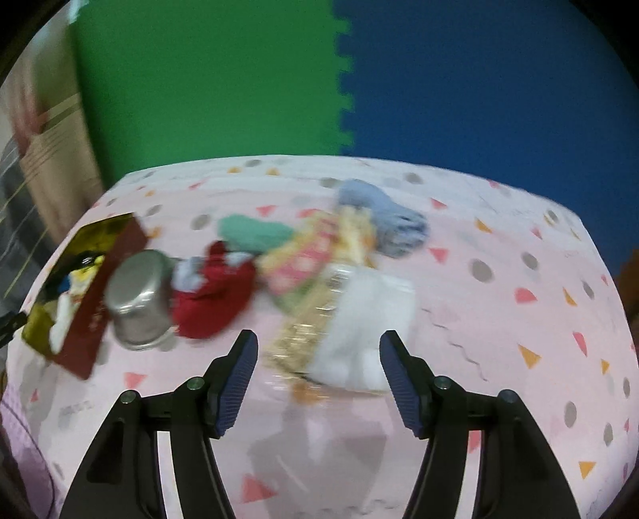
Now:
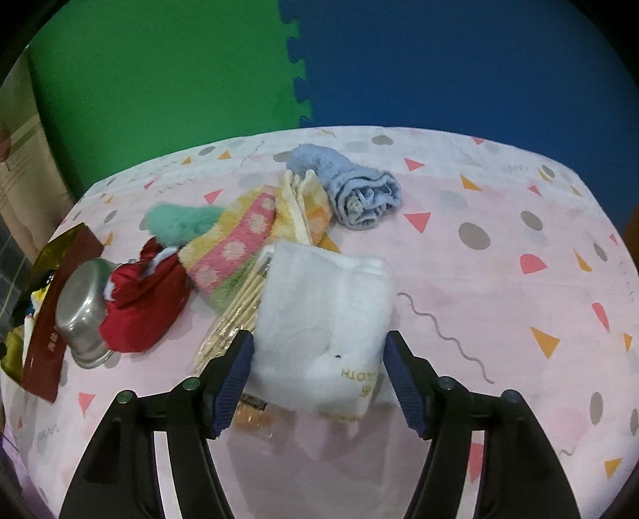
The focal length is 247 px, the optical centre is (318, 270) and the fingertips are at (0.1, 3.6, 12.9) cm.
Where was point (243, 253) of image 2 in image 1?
[311, 267]
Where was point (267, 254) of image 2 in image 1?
[335, 271]
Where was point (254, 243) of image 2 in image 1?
[320, 260]
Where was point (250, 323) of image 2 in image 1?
[322, 325]
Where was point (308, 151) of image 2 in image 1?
[359, 188]
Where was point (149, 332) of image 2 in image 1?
[215, 322]
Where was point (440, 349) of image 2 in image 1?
[449, 354]
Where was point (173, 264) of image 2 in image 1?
[247, 268]
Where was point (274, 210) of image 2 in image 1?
[334, 235]
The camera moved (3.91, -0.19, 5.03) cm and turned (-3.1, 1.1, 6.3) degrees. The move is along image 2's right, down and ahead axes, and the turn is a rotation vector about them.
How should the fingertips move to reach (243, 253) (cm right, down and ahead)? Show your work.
Same point in image 1: (311, 267)
Lens distortion: small
Corrected for the turn = (311, 267) rotated by (3.1, -1.1, -6.3) degrees = (305, 255)
Shift in x = 305 - 243 = 62 px
Pixels from centre = 305 - 318 = -13 px
Depth = (focal length * move right - pixels from centre * move ahead) / shift = (247 * 3.91 - (-13) * 5.03) / 62 = (965.77 - (-65.39)) / 62 = 1031.16 / 62 = 16.6 cm
Right of the camera ~ -5.2 cm
Down from the camera ~ -1.2 cm
Offset = (right, down, depth) - fingertips = (-5.2, -1.2, 16.6) - (0.1, 3.6, 12.9) = (-5.3, -4.8, 3.7) cm
Between the fingers? no
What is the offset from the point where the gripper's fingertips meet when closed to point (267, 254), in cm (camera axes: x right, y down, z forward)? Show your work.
Same point in image 1: (335, 271)
Lens distortion: small
Corrected for the turn = (335, 271) rotated by (3.1, -1.1, -6.3) degrees = (330, 256)
Shift in x = 330 - 267 = 63 px
Pixels from centre = 330 - 318 = 12 px
Depth = (focal length * move right - pixels from centre * move ahead) / shift = (247 * 3.91 - 12 * 5.03) / 63 = (965.77 - 60.36) / 63 = 905.41 / 63 = 14.4 cm
Right of the camera = (x - centre x) * depth / focal length = (267 - 318) * 14.4 / 247 = -3.0 cm
Down from the camera = (y - centre y) * depth / focal length = (254 - 270) * 14.4 / 247 = -0.9 cm
Offset = (right, down, depth) - fingertips = (-3.0, -0.9, 14.4) - (0.1, 3.6, 12.9) = (-3.1, -4.5, 1.5) cm
Between the fingers? no
